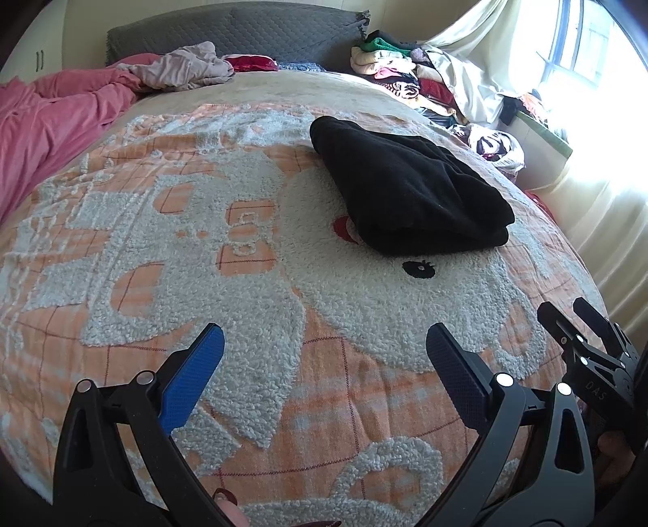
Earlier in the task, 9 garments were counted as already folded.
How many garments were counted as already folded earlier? 9 garments
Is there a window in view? Yes, there is a bright window at the upper right.
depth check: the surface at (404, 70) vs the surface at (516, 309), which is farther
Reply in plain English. the surface at (404, 70)
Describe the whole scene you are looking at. You are looking across a bed in a bright bedroom, with a folded dark piece of fabric lying on a peach and white bedspread. Stacked clothes sit near the headboard on the right, and pink bedding is bunched up on the left. Black gripper parts are visible at the bottom and right, and light comes in through a curtained window.
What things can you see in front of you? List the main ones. Bed, patterned bedspread, folded black cloth, pile of clothes, pink bedding, headboard, curtains, window, grippers
